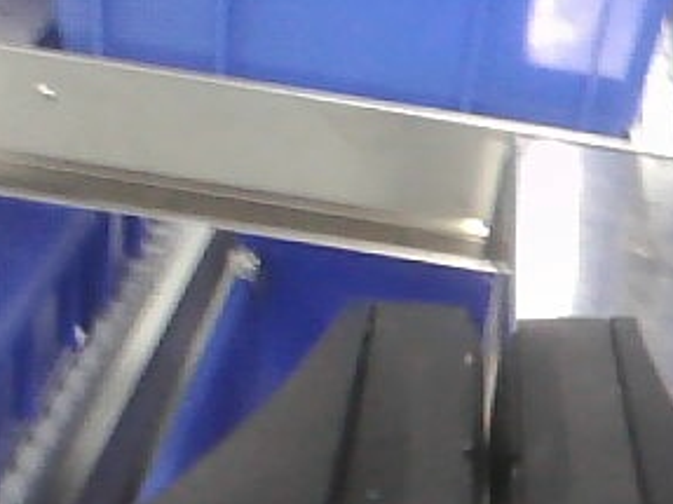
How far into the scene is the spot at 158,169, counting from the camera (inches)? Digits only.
26.4
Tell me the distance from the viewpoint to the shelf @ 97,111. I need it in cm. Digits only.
65.3
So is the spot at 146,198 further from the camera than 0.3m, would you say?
Yes.
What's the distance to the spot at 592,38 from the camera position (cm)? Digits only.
59.5
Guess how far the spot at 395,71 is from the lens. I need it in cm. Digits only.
62.4
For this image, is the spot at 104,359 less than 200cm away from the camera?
Yes.
